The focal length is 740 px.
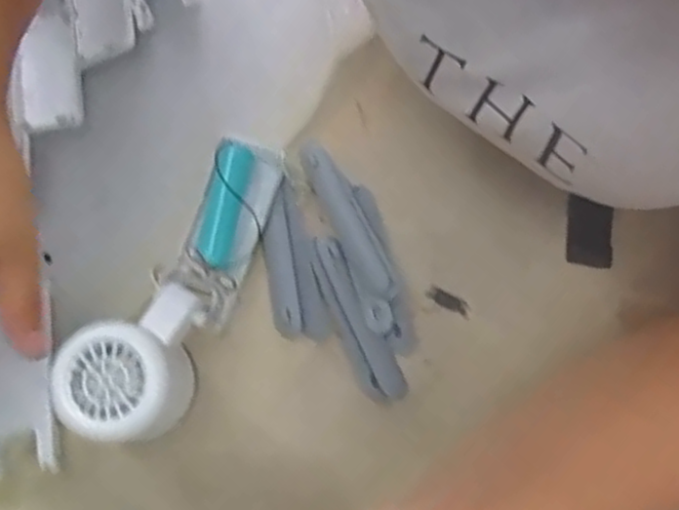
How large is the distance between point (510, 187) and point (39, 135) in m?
0.268

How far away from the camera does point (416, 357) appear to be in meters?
0.404

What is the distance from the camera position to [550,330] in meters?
0.398

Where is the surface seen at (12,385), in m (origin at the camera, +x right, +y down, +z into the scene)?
(-0.168, 0.068, 0.393)

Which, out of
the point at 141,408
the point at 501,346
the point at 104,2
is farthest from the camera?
the point at 104,2

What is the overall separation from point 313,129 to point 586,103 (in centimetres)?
18.9

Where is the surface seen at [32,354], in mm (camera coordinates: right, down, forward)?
(-148, 48, 369)

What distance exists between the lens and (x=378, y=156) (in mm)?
436

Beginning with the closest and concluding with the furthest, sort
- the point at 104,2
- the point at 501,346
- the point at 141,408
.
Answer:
the point at 141,408
the point at 501,346
the point at 104,2

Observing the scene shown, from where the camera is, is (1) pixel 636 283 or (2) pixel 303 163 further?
(2) pixel 303 163

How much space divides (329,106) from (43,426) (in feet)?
0.767

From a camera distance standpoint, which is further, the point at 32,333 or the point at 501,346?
the point at 501,346

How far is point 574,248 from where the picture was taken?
0.408 metres

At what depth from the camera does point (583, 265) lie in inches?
15.92

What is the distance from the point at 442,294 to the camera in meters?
0.408

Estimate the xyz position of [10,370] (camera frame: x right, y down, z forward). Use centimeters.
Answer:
(-16.7, 5.9, 39.1)

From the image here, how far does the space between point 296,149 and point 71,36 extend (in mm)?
155

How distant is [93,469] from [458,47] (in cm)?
29.2

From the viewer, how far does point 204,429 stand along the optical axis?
418mm

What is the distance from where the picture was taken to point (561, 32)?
0.275 metres

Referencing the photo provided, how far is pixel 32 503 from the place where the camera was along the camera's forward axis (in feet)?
1.326

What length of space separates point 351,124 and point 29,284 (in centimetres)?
19.3

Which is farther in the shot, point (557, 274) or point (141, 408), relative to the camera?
point (557, 274)
